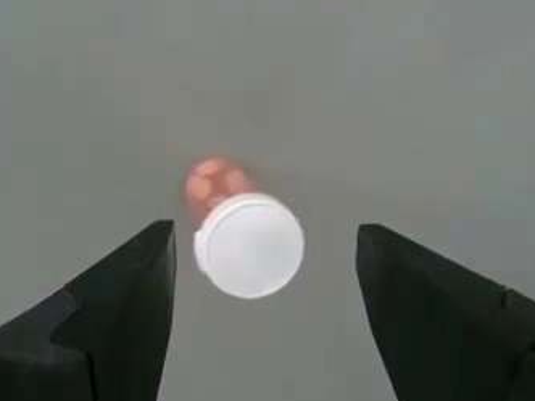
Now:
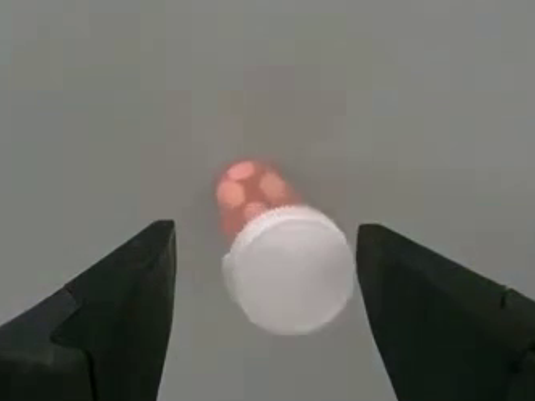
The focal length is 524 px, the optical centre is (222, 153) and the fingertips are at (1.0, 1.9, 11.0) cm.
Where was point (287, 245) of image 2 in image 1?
[247, 224]
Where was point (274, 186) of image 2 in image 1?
[236, 178]
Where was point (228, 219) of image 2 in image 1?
[195, 210]
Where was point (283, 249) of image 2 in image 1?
[243, 227]
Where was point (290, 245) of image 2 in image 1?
[249, 223]
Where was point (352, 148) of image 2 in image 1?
[304, 153]
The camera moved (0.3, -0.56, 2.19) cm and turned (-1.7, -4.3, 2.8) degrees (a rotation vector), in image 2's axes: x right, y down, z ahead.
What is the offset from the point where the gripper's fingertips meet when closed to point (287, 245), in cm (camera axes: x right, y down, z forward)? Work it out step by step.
Same point in image 1: (247, 224)
Lens distortion: small
Corrected for the turn = (247, 224) rotated by (1.7, 4.3, -2.8) degrees = (290, 206)
Shift in y = 206 - 245 = -39 px
Pixels from centre = 206 - 153 = 53 px
Depth = (focal length * move down - pixels from centre * move ahead) / shift = (524 * (-0.56) - 53 * 2.19) / (-39) = (-293.44 - 116.07) / (-39) = -409.51 / (-39) = 10.5 cm
Right of the camera = (x - centre x) * depth / focal length = (287 - 222) * 10.5 / 524 = 1.3 cm
Down from the camera = (y - centre y) * depth / focal length = (245 - 153) * 10.5 / 524 = 1.8 cm
Offset = (right, down, depth) - fingertips = (1.3, 1.8, 10.5) - (1.0, 1.9, 11.0) = (0.3, -0.1, -0.5) cm
Is that point where the fingertips would close? yes
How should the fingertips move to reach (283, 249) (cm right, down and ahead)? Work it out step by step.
Same point in image 1: (243, 227)
Lens distortion: small
Corrected for the turn = (243, 227) rotated by (1.7, 4.3, -2.8) degrees = (286, 210)
Shift in y = 210 - 249 = -39 px
Pixels from centre = 210 - 153 = 57 px
Depth = (focal length * move down - pixels from centre * move ahead) / shift = (524 * (-0.56) - 57 * 2.19) / (-39) = (-293.44 - 124.83) / (-39) = -418.27 / (-39) = 10.7 cm
Right of the camera = (x - centre x) * depth / focal length = (283 - 222) * 10.7 / 524 = 1.2 cm
Down from the camera = (y - centre y) * depth / focal length = (249 - 153) * 10.7 / 524 = 2.0 cm
Offset = (right, down, depth) - fingertips = (1.2, 2.0, 10.7) - (1.0, 1.9, 11.0) = (0.2, 0.1, -0.3) cm
Is that point where the fingertips would close? yes
